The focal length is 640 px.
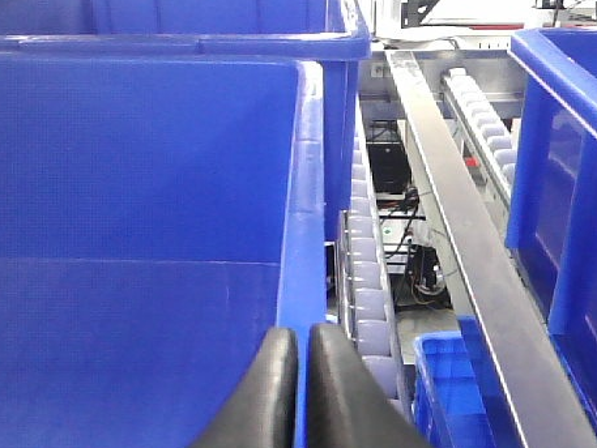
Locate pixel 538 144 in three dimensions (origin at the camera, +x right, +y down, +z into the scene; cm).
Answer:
(16.4, -5.5, 43.8)

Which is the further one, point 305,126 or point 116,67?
point 116,67

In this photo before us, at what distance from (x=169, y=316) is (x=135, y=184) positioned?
98 mm

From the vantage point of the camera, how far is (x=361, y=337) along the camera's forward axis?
43.7 centimetres

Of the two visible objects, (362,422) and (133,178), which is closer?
(362,422)

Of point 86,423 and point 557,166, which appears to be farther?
point 557,166

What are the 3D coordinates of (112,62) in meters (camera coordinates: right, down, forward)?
(-0.121, -0.106, 0.420)

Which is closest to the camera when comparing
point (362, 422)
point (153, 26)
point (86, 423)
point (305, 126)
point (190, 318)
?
point (362, 422)

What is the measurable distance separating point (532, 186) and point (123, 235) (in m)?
0.302

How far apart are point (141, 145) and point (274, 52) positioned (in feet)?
0.369

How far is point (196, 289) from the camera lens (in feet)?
1.536

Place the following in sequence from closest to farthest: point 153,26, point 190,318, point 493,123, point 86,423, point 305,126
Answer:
point 305,126, point 86,423, point 190,318, point 493,123, point 153,26

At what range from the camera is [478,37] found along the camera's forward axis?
966mm

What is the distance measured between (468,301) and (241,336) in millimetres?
158

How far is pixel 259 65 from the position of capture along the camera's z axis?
0.417m

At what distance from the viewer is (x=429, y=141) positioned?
2.190ft

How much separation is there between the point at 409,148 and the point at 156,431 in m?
0.441

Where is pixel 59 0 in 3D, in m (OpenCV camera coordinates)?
(-0.293, -0.275, 0.791)

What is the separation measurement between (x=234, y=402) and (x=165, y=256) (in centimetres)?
41.9

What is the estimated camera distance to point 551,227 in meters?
0.431

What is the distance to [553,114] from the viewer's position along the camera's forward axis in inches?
16.09

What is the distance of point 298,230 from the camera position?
0.245 meters

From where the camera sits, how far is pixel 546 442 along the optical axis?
32.4 centimetres
